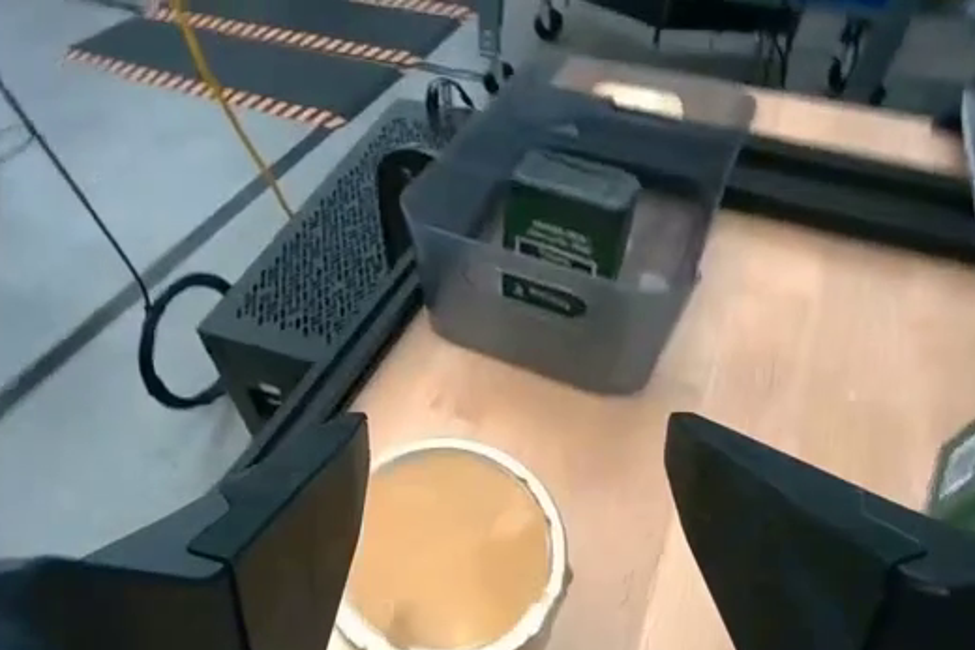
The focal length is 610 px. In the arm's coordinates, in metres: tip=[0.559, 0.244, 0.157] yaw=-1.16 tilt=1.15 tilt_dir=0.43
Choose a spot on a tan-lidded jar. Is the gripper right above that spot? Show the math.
Tan-lidded jar: pixel (450, 551)
Going straight down, the gripper lands at: (508, 578)
Error right in the image ~ -0.014 m
Error up in the image ~ 0.008 m
Image right, in the arm's axes = (cos(yaw), sin(yaw)) = (cos(-1.16), sin(-1.16)) = (0.399, -0.917)
Image up, in the arm's axes = (-sin(yaw), cos(yaw)) = (0.917, 0.399)
Move = error right * image right + error up * image up = -0.014 * (0.399, -0.917) + 0.008 * (0.917, 0.399) = (0.002, 0.016) m
Target = tip + move = (0.559, 0.244) + (0.002, 0.016) = (0.561, 0.260) m
Length of the move = sqrt(0.002**2 + 0.016**2) = 0.016 m
Lined up (within 0.02 m)? 0.016 < 0.02, so yes
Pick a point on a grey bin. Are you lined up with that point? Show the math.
Grey bin: pixel (576, 281)
Going straight down, the gripper lands at: (508, 578)
Error right in the image ~ 0.037 m
Error up in the image ~ 0.135 m
Image right, in the arm's axes = (cos(yaw), sin(yaw)) = (cos(-1.16), sin(-1.16)) = (0.399, -0.917)
Image up, in the arm's axes = (-sin(yaw), cos(yaw)) = (0.917, 0.399)
Move = error right * image right + error up * image up = 0.037 * (0.399, -0.917) + 0.135 * (0.917, 0.399) = (0.139, 0.020) m
Target = tip + move = (0.559, 0.244) + (0.139, 0.020) = (0.698, 0.264) m
Length of the move = sqrt(0.139**2 + 0.020**2) = 0.140 m
Lined up (within 0.02 m)? 0.140 >= 0.02, so no
